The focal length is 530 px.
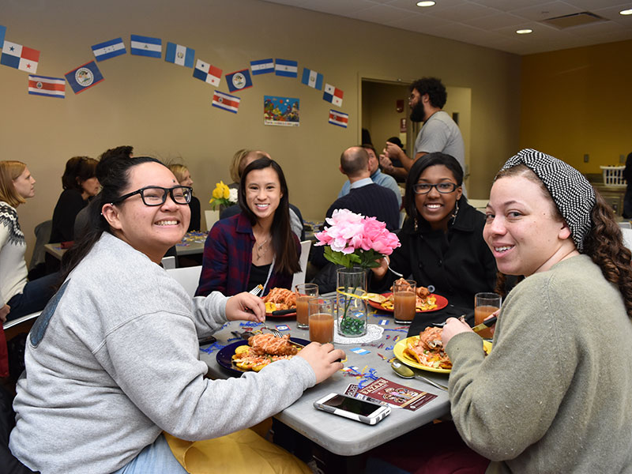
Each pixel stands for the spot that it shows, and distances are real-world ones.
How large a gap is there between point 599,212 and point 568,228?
0.08 m

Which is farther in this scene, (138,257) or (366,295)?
(366,295)

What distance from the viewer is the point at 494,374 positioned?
109 centimetres

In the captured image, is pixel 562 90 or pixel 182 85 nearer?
pixel 182 85

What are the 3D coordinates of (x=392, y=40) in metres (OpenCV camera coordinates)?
(0.97, -2.49, 6.78)

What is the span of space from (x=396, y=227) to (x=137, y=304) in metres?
3.01

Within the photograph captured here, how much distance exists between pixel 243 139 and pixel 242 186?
3.10m

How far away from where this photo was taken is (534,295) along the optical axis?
3.51 ft

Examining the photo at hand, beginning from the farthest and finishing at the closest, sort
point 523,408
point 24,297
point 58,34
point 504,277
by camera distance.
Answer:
point 58,34, point 24,297, point 504,277, point 523,408

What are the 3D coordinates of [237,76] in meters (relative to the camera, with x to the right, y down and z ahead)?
(-0.81, -1.65, 5.45)

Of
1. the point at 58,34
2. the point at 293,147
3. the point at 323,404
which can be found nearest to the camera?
the point at 323,404

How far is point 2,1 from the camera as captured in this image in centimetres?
412

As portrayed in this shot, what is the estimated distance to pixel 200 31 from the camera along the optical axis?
5.16 metres

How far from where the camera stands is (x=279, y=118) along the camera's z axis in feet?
19.2

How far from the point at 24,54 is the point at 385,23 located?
13.5ft

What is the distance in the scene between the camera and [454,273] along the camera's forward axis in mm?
2281

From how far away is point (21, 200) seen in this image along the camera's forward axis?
3.63 m

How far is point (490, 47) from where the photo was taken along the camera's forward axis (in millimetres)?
8139

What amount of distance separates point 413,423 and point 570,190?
0.63 m

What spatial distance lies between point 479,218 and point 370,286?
0.56 meters

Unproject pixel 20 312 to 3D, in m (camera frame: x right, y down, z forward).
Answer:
(-1.84, 0.47, 3.28)

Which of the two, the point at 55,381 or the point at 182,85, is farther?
the point at 182,85

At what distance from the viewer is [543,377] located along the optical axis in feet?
3.37
